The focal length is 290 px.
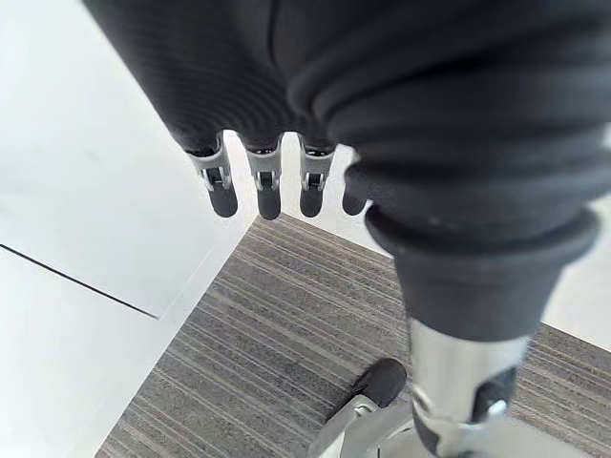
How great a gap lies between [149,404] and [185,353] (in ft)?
0.397

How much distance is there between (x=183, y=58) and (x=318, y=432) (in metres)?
0.680

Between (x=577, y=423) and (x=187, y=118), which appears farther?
(x=577, y=423)

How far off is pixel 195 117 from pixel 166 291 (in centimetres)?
56.4

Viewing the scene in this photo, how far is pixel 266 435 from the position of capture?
0.592 metres

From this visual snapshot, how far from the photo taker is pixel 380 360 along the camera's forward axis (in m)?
0.627

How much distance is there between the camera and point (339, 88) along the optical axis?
58 millimetres

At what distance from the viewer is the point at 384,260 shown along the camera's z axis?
0.721 meters

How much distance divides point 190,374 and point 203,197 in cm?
40.2

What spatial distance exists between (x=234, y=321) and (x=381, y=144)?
69.8cm

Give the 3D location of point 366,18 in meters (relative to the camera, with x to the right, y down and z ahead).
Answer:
(0.008, -0.034, 0.045)

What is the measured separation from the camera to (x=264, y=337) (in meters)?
0.671

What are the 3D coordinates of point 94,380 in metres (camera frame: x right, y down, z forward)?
(-0.380, 0.249, 0.506)

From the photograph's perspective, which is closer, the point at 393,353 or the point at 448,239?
the point at 448,239

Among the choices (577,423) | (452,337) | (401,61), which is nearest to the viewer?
(401,61)

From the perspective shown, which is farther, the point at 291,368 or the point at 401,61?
the point at 291,368

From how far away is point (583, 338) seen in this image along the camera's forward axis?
0.596 metres

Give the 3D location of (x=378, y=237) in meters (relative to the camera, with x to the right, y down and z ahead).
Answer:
(0.017, 0.000, 0.074)

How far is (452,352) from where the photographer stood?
0.245 feet

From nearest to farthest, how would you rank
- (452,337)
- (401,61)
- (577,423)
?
1. (401,61)
2. (452,337)
3. (577,423)

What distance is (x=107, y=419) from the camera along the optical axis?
0.587m

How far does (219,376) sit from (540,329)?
70.4cm

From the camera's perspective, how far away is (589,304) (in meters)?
0.504
